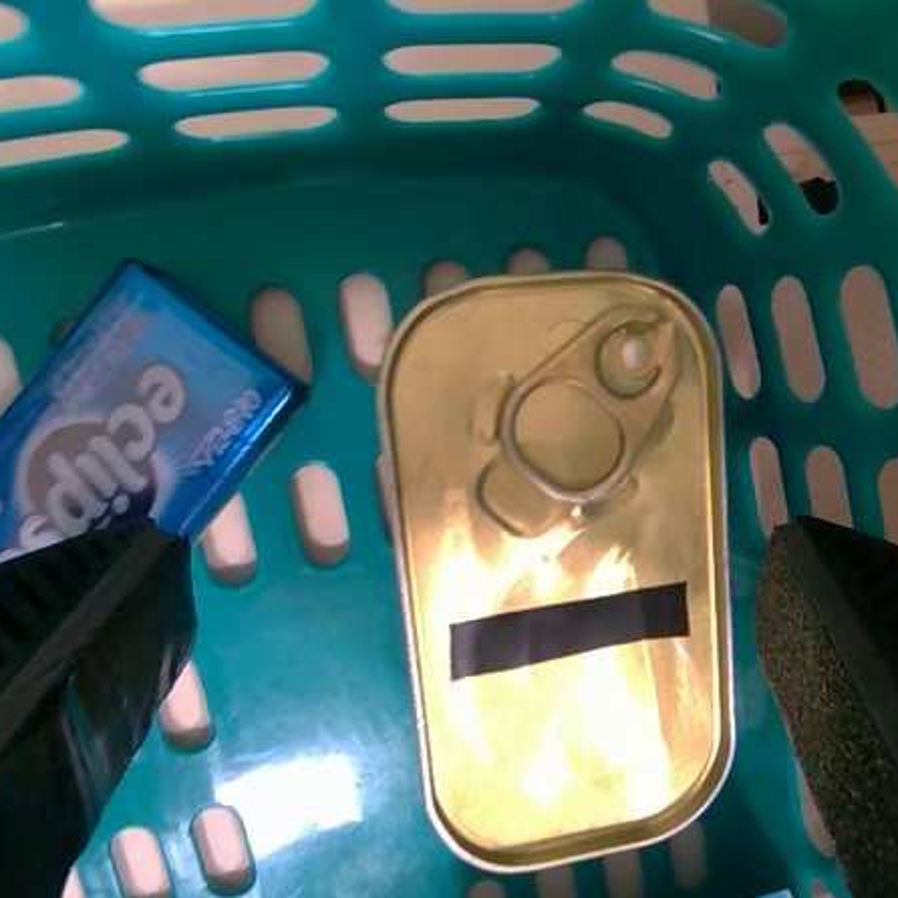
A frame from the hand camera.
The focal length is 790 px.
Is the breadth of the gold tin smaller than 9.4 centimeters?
yes
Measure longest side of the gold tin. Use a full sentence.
The actual length of the gold tin is close to 10.2 centimeters.
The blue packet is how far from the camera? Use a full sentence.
The distance from the camera to the blue packet is 13.9 centimeters.
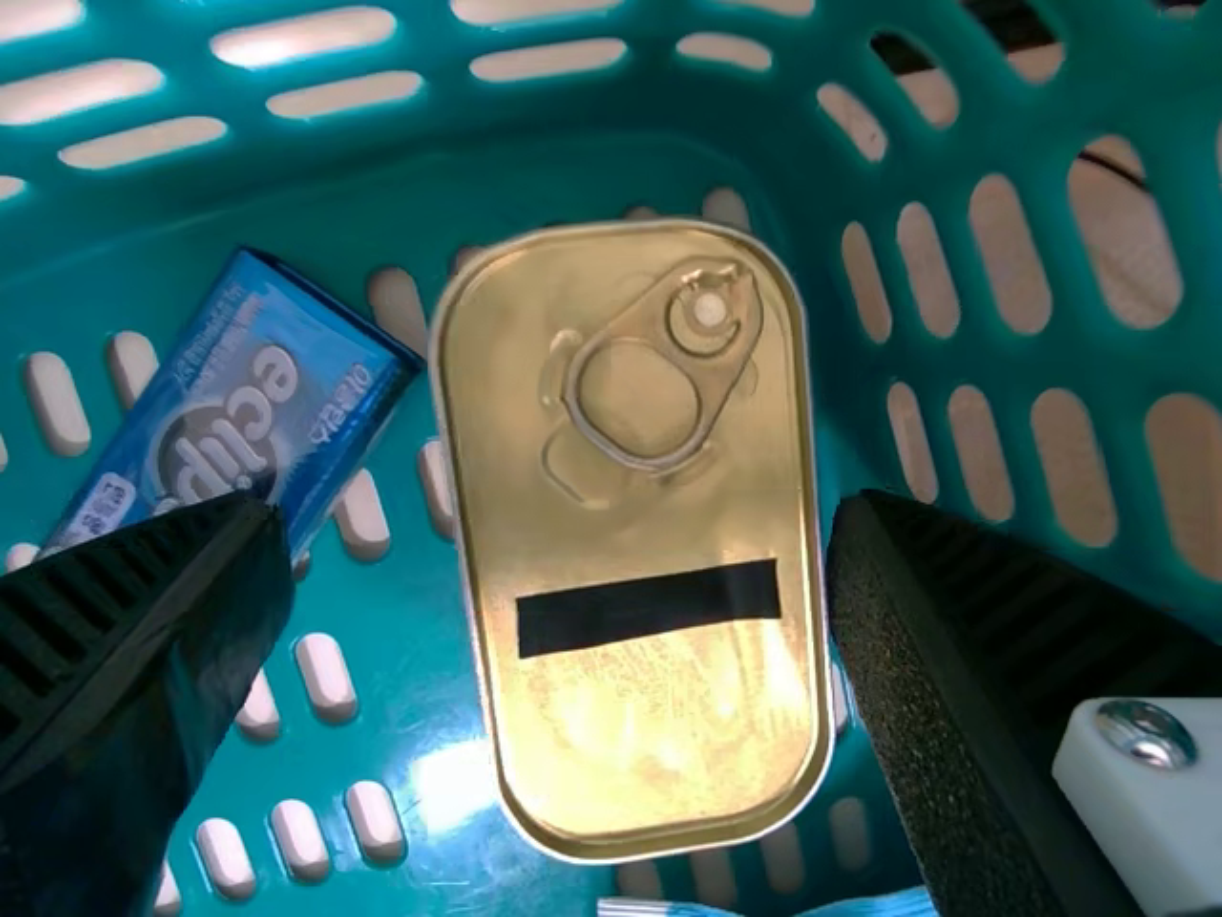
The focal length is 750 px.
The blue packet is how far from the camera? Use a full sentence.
The distance from the camera to the blue packet is 13.5 centimeters.
